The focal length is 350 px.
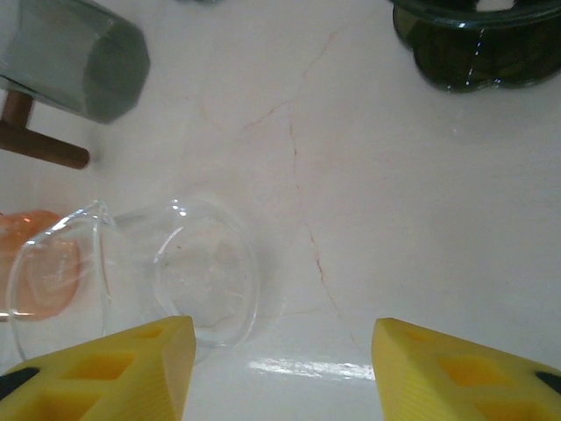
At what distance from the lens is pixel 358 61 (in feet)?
0.682

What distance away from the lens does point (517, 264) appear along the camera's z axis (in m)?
0.167

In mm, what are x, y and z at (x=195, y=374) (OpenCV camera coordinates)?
(-62, 121, 253)

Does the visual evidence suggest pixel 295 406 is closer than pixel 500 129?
No

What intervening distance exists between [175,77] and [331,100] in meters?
0.135

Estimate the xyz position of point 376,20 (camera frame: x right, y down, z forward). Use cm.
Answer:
(5.8, -11.3, 20.4)

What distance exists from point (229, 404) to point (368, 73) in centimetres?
23.7

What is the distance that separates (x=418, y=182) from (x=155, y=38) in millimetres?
242

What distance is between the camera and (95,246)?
309 millimetres

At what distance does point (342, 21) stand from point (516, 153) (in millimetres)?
127

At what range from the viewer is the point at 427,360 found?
6.7 centimetres

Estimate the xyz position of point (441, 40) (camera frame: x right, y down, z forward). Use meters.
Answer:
(0.083, -0.087, 0.175)

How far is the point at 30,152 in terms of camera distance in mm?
255

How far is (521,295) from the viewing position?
6.54 inches

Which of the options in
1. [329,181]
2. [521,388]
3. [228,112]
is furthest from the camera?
[228,112]

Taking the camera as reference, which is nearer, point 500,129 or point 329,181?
point 500,129

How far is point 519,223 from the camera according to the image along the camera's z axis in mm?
168

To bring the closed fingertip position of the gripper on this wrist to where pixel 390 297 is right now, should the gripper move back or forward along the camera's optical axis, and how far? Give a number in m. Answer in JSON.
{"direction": "forward", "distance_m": 0.100}

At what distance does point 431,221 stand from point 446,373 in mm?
133

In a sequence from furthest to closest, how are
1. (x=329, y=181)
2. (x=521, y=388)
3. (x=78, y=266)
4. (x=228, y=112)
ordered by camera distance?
(x=78, y=266) > (x=228, y=112) > (x=329, y=181) > (x=521, y=388)

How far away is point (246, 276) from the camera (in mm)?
237

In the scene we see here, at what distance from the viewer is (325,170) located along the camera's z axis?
0.214 metres

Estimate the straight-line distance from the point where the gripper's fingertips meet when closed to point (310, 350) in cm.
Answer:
13.2

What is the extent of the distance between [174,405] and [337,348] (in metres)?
0.145

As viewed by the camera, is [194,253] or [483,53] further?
[194,253]

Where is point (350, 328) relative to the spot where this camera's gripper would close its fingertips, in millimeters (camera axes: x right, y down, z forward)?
(41, 36, 109)

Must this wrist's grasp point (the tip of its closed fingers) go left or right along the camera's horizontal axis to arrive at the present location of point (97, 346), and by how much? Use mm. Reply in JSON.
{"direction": "left", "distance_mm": 39}
